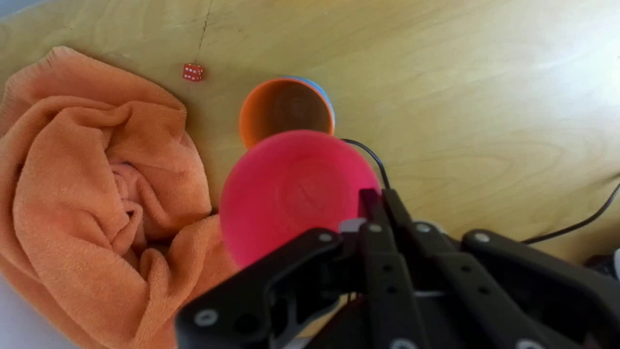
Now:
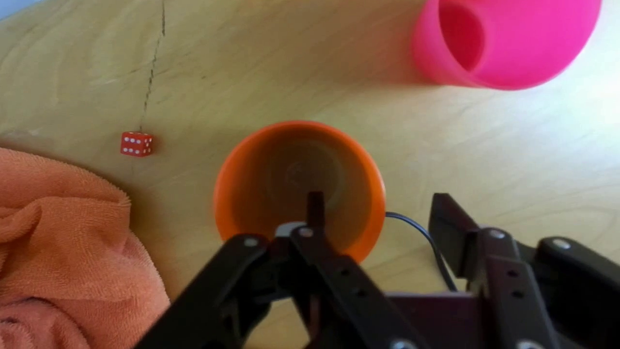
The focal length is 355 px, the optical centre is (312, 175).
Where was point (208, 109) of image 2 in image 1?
[241, 54]
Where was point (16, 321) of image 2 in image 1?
[119, 173]
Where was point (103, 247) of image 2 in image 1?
[170, 137]
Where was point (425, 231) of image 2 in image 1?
[376, 158]
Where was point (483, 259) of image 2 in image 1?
on the gripper
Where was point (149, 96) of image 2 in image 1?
[202, 39]
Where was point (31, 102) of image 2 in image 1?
[125, 34]
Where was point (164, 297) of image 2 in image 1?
[204, 176]
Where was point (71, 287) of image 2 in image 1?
[151, 158]
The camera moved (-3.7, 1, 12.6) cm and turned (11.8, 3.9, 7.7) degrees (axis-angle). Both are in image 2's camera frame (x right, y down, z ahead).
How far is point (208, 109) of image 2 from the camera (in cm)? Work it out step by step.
Same point in image 1: (241, 54)
Lens distortion: small
With the camera's turn undone = (241, 54) rotated by (-11.8, -3.9, -7.7) degrees = (209, 141)
Parallax in y = 141 - 109 = 32 px
Pixels from centre = 141 - 175 = -34 px
Depth = (focal length × move down - pixels from centre × move ahead) / parallax = (355 × 1 - (-34) × 12.6) / 32 = (355 - (-428.4)) / 32 = 783.4 / 32 = 24.5 cm
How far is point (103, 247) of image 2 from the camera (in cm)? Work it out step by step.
Same point in image 1: (170, 137)
Lens distortion: small
With the camera's turn undone = (170, 137) rotated by (-11.8, -3.9, -7.7) degrees = (141, 232)
Parallax in x = 141 - 103 = 38 px
Pixels from centre = 141 - 312 = -171 px
Depth = (focal length × move right - pixels from centre × move ahead) / parallax = (355 × (-3.7) - (-171) × 12.6) / 38 = (-1313.5 - (-2154.6)) / 38 = 841.1 / 38 = 22.1 cm
